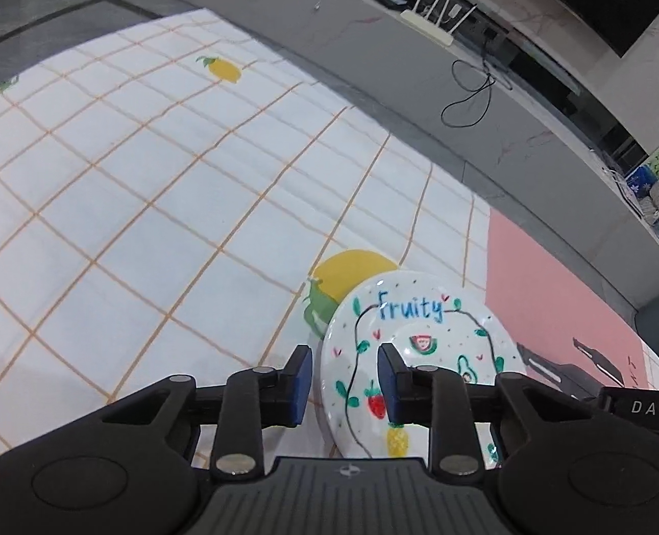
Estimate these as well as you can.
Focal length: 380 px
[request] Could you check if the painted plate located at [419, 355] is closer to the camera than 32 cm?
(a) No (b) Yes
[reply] b
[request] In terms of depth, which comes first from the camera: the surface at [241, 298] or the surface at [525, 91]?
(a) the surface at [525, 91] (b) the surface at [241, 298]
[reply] b
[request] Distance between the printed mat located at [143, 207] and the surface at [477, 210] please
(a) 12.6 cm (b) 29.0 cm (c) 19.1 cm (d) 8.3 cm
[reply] b
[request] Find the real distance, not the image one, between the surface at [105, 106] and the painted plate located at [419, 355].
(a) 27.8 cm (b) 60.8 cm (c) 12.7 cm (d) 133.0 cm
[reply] a
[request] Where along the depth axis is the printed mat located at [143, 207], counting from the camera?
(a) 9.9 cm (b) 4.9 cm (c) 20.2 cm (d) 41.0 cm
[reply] c
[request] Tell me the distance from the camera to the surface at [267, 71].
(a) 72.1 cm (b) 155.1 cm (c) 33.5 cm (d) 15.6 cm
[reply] c
